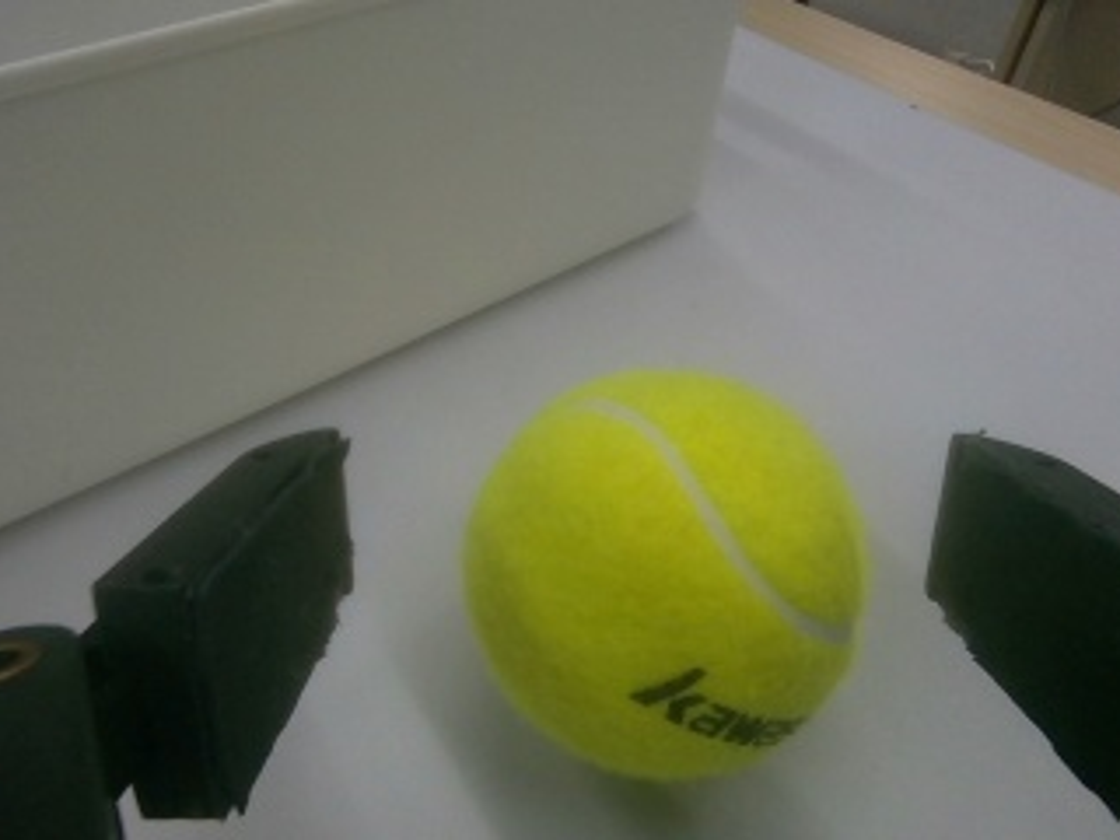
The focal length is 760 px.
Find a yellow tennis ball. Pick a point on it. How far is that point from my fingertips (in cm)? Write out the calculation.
Where the fingertips would meet: pixel (629, 464), depth ≈ 11.2 cm
Yellow tennis ball: pixel (666, 551), depth ≈ 10.0 cm
Forward = object depth - fingertip depth = 10.0 - 11.2 = -1.2 cm
Right of the fingertips ≈ 0.4 cm
Down from the fingertips ≈ 1.1 cm
Total distance = √(forward² + right² + down²) = √((-1.2)² + 0.4² + 1.1²) = 1.7 cm
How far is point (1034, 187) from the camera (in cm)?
27.2
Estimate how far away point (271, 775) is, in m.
0.138
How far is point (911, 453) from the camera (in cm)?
18.9
